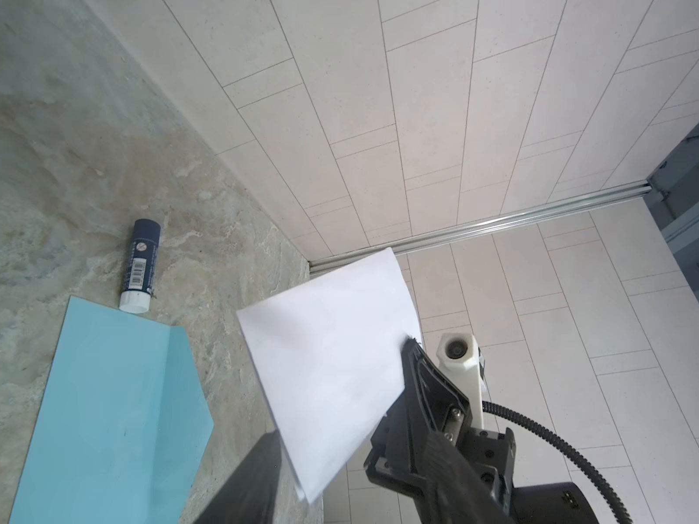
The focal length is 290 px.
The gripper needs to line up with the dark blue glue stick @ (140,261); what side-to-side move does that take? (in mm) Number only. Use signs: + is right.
-222
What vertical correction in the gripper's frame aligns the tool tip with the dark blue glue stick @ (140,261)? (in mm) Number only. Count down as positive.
37
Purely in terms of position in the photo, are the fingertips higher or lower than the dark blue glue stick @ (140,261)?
lower
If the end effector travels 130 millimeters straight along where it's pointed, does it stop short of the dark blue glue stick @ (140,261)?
yes
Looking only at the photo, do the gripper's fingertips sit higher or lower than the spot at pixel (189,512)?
higher
